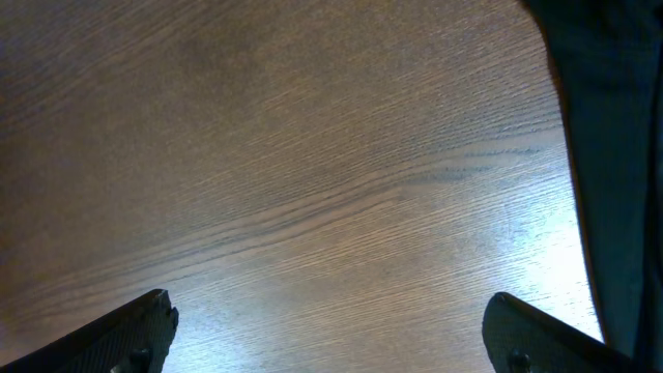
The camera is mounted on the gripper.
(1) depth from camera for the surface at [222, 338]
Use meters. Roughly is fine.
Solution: 0.31 meters.
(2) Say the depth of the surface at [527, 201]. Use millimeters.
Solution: 235 millimeters.
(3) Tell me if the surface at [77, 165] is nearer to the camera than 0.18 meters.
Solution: No.
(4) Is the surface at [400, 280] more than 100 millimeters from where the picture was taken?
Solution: Yes.
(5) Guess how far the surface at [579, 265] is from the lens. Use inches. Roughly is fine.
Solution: 9 inches.
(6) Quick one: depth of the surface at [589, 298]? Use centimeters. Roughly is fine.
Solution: 24 centimeters.
